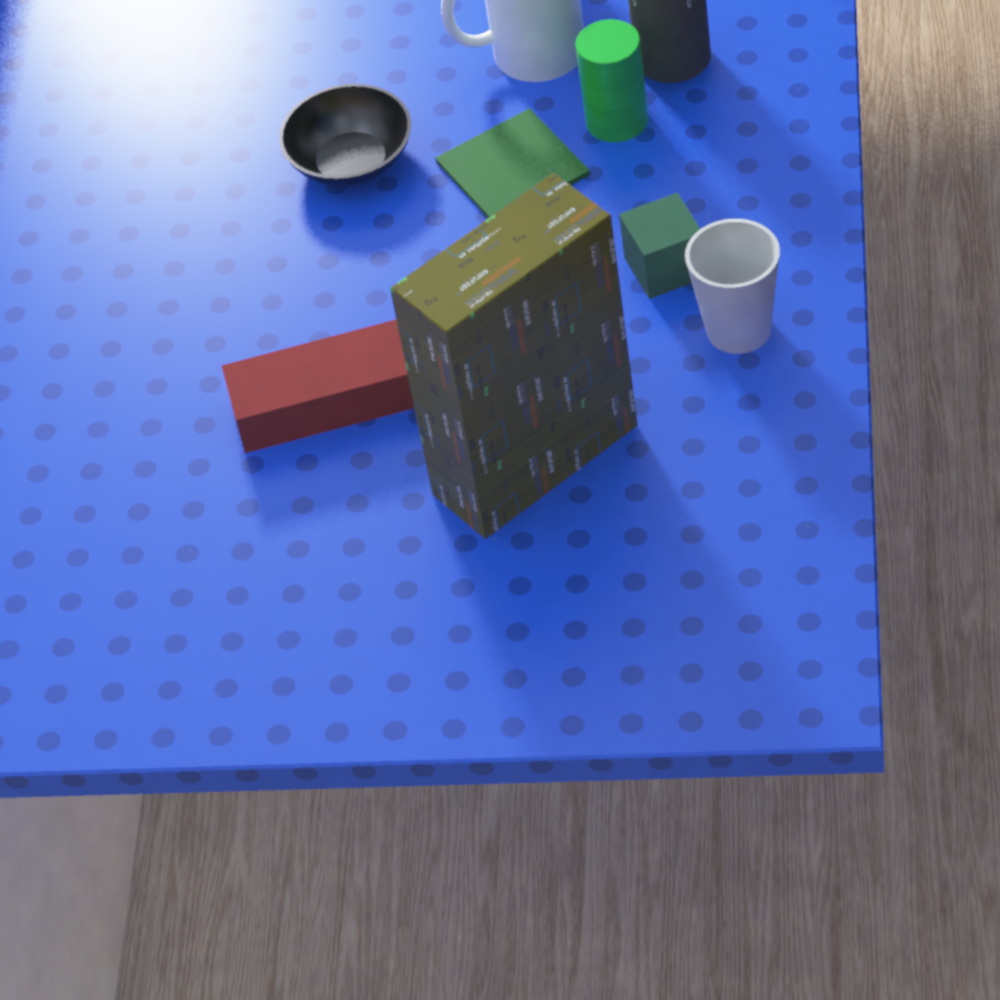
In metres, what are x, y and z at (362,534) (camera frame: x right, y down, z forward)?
(-0.098, 0.025, 2.337)

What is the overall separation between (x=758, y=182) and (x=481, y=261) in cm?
39.6

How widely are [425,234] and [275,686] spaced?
0.43m

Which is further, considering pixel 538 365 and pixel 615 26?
pixel 615 26

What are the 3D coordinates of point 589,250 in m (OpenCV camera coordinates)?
(0.060, -0.168, 2.209)

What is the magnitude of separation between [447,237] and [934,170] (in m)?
1.20

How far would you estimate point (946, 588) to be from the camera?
126.75 inches

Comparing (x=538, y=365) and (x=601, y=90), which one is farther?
(x=601, y=90)

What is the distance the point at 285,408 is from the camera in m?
2.37

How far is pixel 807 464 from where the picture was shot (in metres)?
2.33

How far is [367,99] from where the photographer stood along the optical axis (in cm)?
258.8

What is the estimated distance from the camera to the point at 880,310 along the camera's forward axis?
346.1cm

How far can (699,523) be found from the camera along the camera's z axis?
230.8cm

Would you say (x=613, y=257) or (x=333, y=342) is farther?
(x=333, y=342)

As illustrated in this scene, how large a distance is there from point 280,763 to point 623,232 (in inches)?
19.87

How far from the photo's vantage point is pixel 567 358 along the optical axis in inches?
89.08

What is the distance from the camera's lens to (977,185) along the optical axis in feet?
11.68
